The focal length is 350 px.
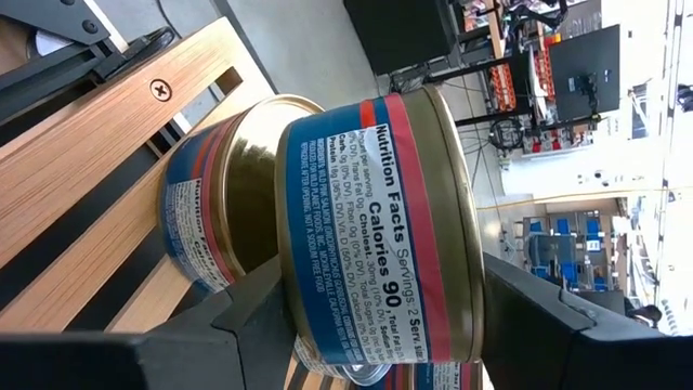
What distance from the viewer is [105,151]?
0.121m

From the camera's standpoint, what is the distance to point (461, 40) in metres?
2.688

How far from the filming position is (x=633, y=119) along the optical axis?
472.1 centimetres

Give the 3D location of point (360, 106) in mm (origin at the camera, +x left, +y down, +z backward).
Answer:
(-3, -26, -98)

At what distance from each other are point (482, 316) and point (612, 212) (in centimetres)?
664.5

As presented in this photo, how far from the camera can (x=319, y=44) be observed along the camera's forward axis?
1.973 metres

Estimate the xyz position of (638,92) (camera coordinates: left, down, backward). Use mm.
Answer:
(-3779, -1382, -4537)

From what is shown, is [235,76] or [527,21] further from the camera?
[527,21]

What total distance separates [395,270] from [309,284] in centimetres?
2.1

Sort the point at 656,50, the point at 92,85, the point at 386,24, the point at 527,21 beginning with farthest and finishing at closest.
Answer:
1. the point at 656,50
2. the point at 527,21
3. the point at 386,24
4. the point at 92,85

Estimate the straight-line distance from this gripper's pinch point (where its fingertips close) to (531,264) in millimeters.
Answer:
6073

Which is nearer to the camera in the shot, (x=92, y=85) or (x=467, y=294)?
(x=467, y=294)

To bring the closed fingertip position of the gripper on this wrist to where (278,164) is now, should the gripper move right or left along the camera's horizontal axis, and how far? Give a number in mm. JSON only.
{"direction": "left", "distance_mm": 29}

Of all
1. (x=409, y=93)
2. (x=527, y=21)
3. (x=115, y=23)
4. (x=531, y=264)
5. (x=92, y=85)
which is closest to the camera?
(x=409, y=93)

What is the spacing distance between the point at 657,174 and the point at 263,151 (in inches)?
254.34

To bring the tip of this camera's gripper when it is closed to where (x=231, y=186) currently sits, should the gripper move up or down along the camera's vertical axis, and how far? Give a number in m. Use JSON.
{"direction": "up", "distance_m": 0.023}

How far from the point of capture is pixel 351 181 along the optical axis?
8.4 centimetres

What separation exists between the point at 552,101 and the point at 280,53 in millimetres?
2138

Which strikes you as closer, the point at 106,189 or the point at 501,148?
the point at 106,189

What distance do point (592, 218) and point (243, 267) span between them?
658.8cm

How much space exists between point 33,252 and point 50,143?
0.558 ft

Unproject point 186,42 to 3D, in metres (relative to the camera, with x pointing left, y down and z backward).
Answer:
(0.071, -0.068, -0.152)

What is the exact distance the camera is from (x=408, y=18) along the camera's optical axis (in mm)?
2135

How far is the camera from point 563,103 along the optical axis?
2.640 metres

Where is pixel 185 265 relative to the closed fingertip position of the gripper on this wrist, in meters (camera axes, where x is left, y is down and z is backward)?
(0.072, 0.006, -0.021)

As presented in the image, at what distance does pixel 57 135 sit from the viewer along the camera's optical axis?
0.110 meters

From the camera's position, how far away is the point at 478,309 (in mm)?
81
